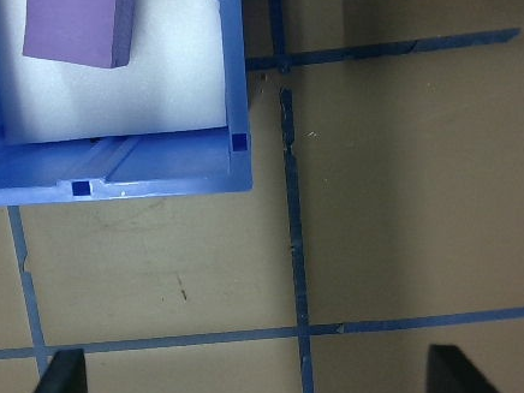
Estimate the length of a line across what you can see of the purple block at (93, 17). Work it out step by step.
Physical size ≈ 7.2 cm
Edge pixels: (27, 11), (132, 21)
Apparent size = sqrt((132 - 27)^2 + (21 - 11)^2) = 105 px
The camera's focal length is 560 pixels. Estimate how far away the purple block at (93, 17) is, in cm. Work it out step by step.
Distance = focal length * physical size / apparent size = 560 * 7.2 / 105 = 38.4 cm
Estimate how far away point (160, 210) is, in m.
0.48
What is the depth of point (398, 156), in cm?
45.6
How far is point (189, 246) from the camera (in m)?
0.48
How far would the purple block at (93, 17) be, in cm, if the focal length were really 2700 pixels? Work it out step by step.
Distance = focal length * physical size / apparent size = 2700 * 7.2 / 105 = 185.1 cm
